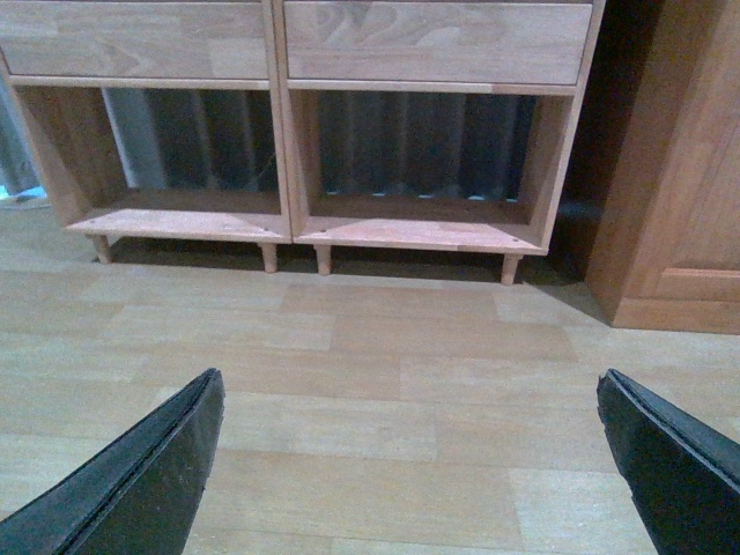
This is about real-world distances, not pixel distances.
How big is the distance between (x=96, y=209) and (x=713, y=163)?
139.0 cm

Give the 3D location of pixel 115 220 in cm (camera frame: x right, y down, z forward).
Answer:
(-66.0, -16.1, 118.6)

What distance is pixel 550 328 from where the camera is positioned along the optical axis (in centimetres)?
99.1

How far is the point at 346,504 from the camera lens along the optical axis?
2.147 ft

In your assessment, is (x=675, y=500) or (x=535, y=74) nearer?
(x=675, y=500)

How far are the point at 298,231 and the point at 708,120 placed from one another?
32.52 inches

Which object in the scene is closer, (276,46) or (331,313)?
(276,46)

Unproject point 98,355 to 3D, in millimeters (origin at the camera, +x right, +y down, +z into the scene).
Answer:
(-539, 146, 909)

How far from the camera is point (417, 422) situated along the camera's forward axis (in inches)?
30.73

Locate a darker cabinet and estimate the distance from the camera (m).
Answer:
(682, 174), 0.802 m

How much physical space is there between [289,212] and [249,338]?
30.5 cm

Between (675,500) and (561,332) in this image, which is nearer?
(675,500)

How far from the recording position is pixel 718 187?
805 millimetres

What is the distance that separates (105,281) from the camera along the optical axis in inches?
44.89

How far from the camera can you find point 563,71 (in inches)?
32.87

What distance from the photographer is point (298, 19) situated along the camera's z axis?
83.0cm

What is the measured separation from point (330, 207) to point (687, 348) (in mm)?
884

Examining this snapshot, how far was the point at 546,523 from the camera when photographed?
631 millimetres
